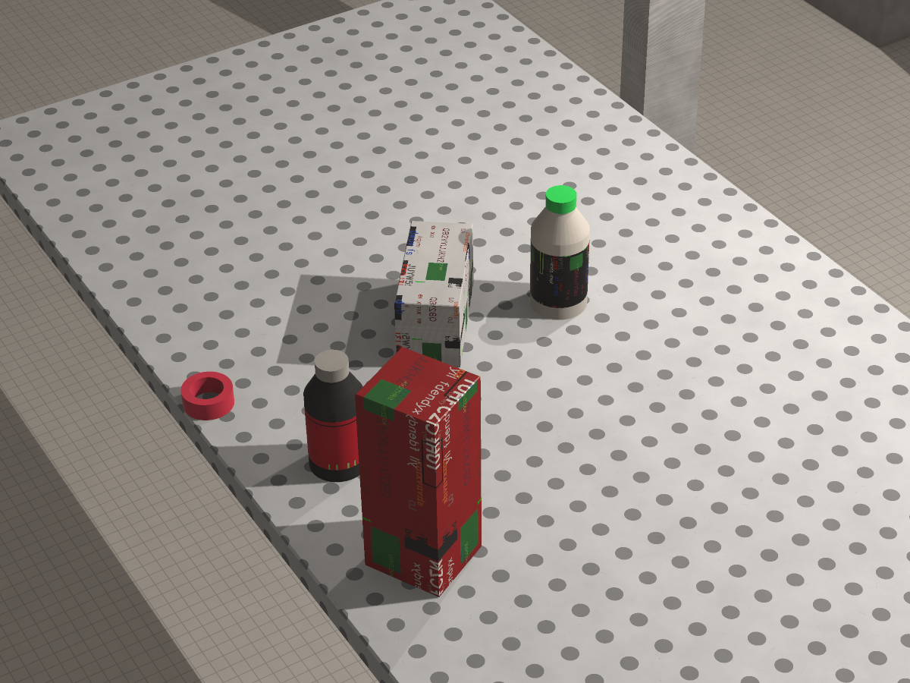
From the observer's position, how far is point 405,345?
6.150ft

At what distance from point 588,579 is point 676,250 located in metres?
0.486

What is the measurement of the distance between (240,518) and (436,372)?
1.286 meters

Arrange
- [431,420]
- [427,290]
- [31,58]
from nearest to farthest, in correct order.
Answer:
[431,420] → [427,290] → [31,58]

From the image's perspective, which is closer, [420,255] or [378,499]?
[378,499]

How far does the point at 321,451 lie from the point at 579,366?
0.948 feet

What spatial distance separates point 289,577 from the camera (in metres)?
2.715

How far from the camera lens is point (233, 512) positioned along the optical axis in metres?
2.816

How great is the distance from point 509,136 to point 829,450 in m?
0.603

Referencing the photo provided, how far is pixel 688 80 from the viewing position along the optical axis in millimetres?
3216

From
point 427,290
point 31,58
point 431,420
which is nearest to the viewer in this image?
point 431,420

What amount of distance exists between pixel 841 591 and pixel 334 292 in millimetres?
619

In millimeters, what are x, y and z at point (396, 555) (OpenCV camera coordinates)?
(-50, 181, 1647)

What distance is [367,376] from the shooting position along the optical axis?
1.876 m

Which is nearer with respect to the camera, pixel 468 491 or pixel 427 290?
pixel 468 491

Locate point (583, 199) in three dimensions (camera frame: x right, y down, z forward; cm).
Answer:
(13.9, -15.4, 210.3)

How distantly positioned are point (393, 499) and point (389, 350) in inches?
12.81

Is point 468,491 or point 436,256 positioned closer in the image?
point 468,491

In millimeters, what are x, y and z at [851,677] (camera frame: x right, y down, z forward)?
(322, 272, 1574)

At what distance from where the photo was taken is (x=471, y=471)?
1620 millimetres

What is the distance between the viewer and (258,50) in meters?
2.356

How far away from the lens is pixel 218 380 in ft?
6.060

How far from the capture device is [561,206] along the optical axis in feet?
6.136
